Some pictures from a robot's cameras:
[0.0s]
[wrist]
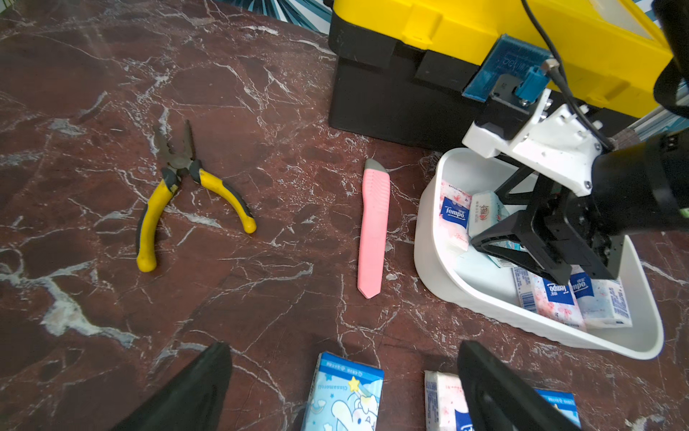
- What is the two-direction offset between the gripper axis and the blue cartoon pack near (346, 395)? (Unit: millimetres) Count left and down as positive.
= -2, +106
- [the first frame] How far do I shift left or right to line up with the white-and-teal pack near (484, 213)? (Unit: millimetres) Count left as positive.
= -152
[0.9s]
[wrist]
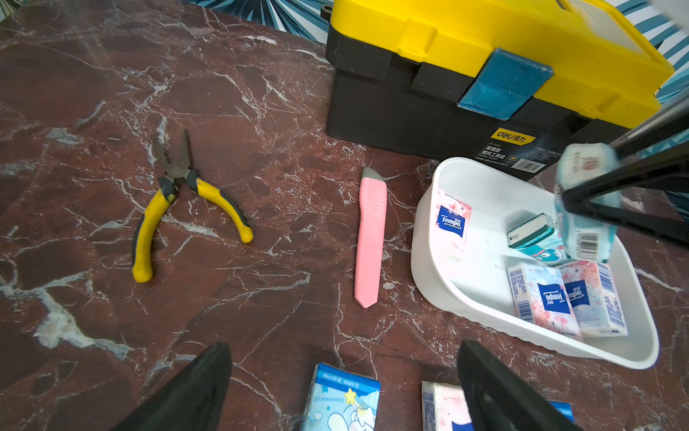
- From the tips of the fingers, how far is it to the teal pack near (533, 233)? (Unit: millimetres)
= 305
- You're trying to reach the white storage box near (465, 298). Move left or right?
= right
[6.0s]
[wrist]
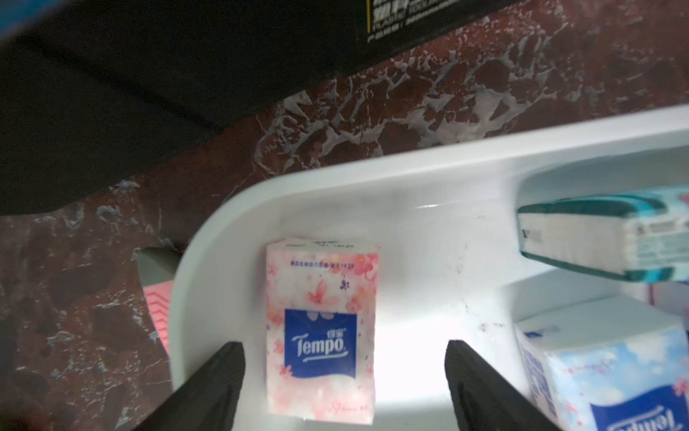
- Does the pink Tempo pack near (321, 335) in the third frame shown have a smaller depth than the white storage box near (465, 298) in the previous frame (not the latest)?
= yes
